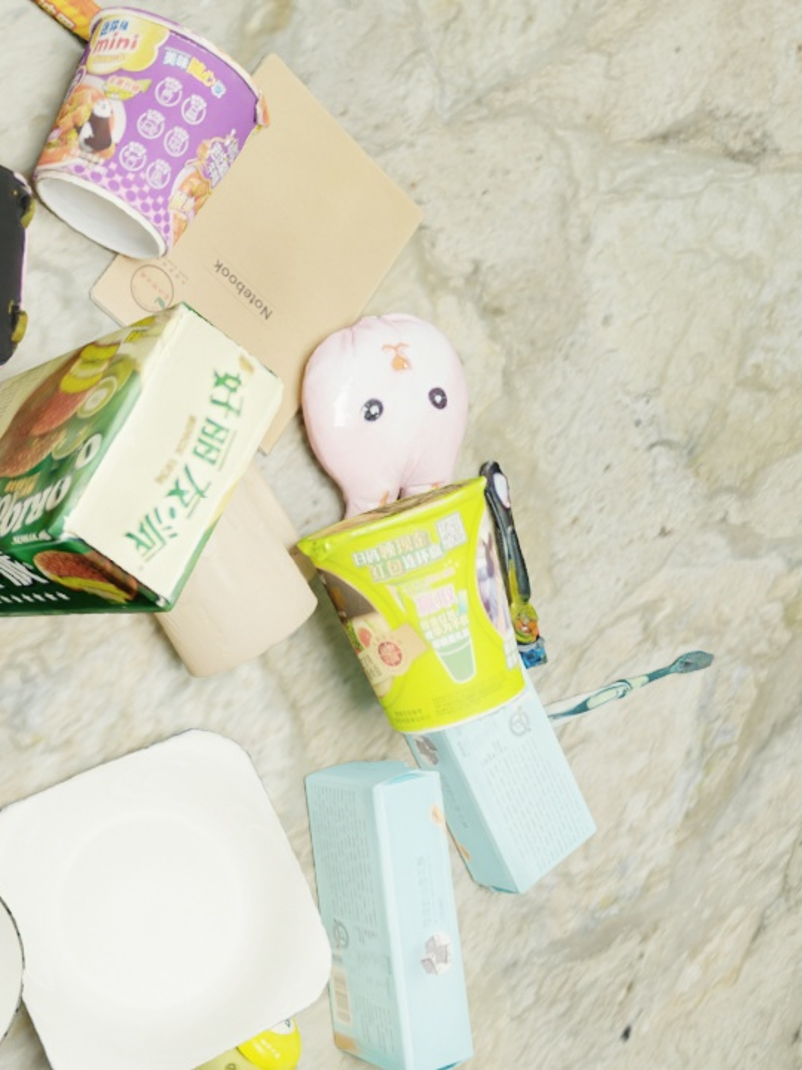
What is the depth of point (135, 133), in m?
0.697
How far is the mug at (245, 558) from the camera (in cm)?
77.5
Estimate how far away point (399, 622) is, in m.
0.714
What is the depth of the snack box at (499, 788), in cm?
86.6
